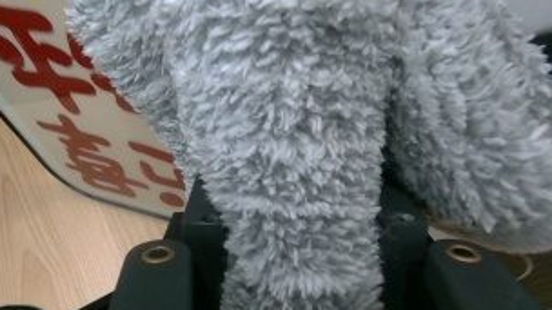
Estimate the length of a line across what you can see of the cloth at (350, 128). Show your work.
True span ~ 6.2 cm
Edge pixels: (205, 180), (545, 59)
Span in the image = sqrt((545 - 205)**2 + (180 - 59)**2) = 361 px
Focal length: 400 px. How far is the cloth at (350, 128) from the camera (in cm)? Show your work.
Depth = focal length * true span / span in the image = 400 * 6.2 / 361 = 6.9 cm
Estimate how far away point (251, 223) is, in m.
0.07
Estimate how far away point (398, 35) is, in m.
0.07
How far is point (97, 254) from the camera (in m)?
0.23
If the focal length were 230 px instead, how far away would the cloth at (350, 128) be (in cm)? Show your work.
Depth = focal length * true span / span in the image = 230 * 6.2 / 361 = 4.0 cm
